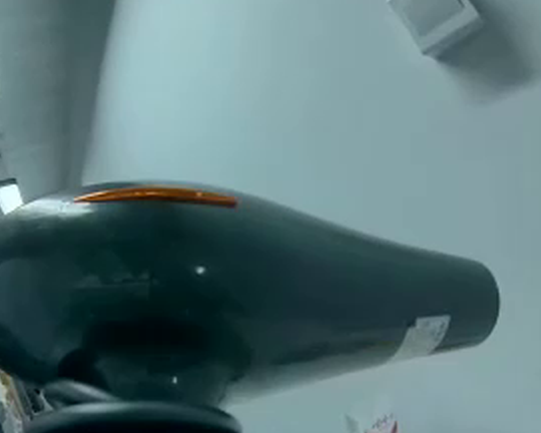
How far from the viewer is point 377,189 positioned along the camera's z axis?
1.747 ft

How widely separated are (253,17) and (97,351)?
27.58 inches

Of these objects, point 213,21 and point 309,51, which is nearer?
point 309,51

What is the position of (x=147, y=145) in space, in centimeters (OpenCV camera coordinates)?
(-44.6, -28.9, 111.3)

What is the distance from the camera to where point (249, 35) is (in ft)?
2.081

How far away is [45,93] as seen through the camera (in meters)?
1.609

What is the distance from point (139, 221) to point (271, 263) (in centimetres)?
4.6

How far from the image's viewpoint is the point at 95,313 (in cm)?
7.3

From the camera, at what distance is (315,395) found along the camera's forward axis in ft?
2.311

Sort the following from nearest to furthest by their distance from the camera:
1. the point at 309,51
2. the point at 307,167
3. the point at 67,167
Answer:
the point at 309,51
the point at 307,167
the point at 67,167

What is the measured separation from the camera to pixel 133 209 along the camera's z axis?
86 mm

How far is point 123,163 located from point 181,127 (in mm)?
602

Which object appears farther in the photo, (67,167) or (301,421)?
(67,167)

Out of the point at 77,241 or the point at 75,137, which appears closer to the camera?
the point at 77,241

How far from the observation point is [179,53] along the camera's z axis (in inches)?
32.26

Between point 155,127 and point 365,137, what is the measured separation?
2.488 feet

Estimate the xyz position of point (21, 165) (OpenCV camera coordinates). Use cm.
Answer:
(-207.6, -57.9, 207.9)

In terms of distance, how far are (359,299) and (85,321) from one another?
0.100 metres

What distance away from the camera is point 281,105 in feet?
2.069

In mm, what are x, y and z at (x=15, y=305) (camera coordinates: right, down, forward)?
(-75, 25, 66)

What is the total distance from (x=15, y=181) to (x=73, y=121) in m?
0.648

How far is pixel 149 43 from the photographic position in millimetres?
910

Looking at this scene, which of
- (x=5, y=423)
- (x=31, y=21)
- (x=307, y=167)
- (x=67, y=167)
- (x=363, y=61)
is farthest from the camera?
(x=67, y=167)
